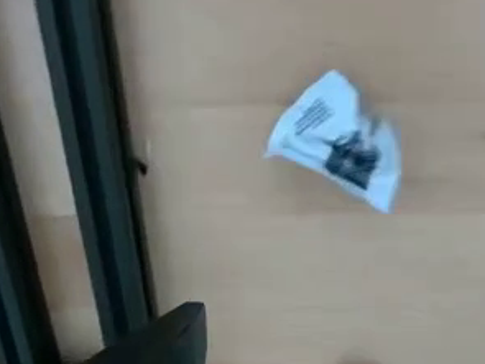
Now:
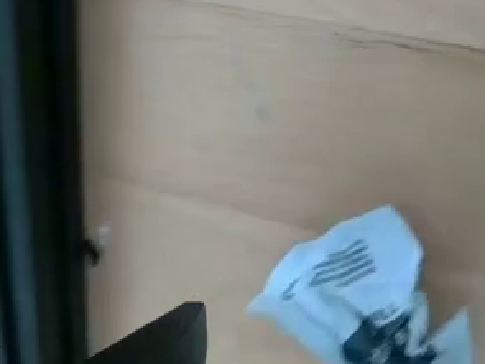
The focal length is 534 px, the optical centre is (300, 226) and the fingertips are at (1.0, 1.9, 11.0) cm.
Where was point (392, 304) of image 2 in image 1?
[347, 130]
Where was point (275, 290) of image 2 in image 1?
[276, 144]
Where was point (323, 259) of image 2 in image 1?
[300, 116]
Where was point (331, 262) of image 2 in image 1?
[305, 116]
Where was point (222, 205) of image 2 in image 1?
[229, 104]
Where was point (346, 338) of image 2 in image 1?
[326, 159]
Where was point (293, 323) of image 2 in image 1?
[292, 161]
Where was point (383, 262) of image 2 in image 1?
[336, 106]
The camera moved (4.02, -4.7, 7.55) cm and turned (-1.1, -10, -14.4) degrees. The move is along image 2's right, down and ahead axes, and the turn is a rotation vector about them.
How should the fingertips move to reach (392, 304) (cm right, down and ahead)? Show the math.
Match in image 1: (347, 130)
Lens distortion: small
Without the rotation = (347, 130) rotated by (1.1, 10, 14.4) degrees = (468, 143)
Shift in y = 143 - 304 = -161 px
Pixels from centre = 143 - 226 = -83 px
Depth = (focal length × move down - pixels from centre × move ahead) / shift = (534 × (-4.7) - (-83) × 7.55) / (-161) = (-2509.8 - (-626.65)) / (-161) = -1883.15 / (-161) = 11.7 cm
Right of the camera = (x - centre x) × depth / focal length = (392 - 300) × 11.7 / 534 = 2.0 cm
Down from the camera = (y - centre y) × depth / focal length = (304 - 226) × 11.7 / 534 = 1.7 cm
From the fingertips = (right, down, depth) - fingertips = (2.0, 1.7, 11.7) - (1.0, 1.9, 11.0) = (1.0, -0.2, 0.7) cm
Between the fingers? maybe
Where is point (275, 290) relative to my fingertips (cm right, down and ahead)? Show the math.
Match in image 1: (276, 144)
Lens distortion: small
Without the rotation = (276, 144) rotated by (1.1, 10, 14.4) degrees = (392, 141)
Shift in y = 141 - 290 = -149 px
Pixels from centre = 141 - 226 = -85 px
Depth = (focal length × move down - pixels from centre × move ahead) / shift = (534 × (-4.7) - (-85) × 7.55) / (-149) = (-2509.8 - (-641.75)) / (-149) = -1868.05 / (-149) = 12.5 cm
Right of the camera = (x - centre x) × depth / focal length = (275 - 300) × 12.5 / 534 = -0.6 cm
Down from the camera = (y - centre y) × depth / focal length = (290 - 226) × 12.5 / 534 = 1.5 cm
From the fingertips = (right, down, depth) - fingertips = (-0.6, 1.5, 12.5) - (1.0, 1.9, 11.0) = (-1.6, -0.4, 1.5) cm
Between the fingers? no
